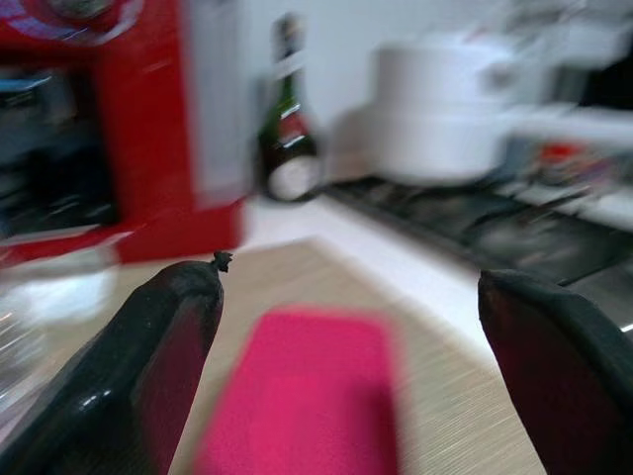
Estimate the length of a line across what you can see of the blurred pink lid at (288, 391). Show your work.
Physical span: about 6.2 cm
Opposite edges: (224, 391), (394, 391)
Apparent span = 394 - 224 = 170 px
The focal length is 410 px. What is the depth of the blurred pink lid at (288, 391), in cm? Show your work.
Depth = focal length * physical span / apparent span = 410 * 6.2 / 170 = 15.0 cm
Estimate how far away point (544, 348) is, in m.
0.073
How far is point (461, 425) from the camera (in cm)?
21.7
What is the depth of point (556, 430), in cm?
7.1
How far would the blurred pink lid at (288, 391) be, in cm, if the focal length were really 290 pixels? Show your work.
Depth = focal length * physical span / apparent span = 290 * 6.2 / 170 = 10.6 cm
